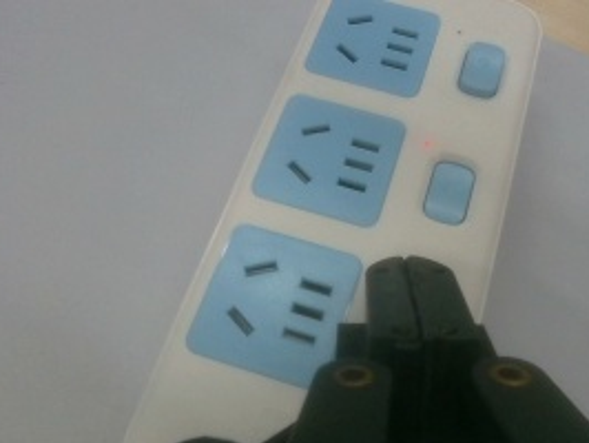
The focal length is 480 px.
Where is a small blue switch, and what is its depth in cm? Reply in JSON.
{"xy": [452, 176], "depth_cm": 13.0}
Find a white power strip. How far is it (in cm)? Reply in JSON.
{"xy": [375, 180], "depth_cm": 12.9}
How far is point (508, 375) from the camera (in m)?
0.074
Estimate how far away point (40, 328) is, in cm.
14.2
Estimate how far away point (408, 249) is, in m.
0.123
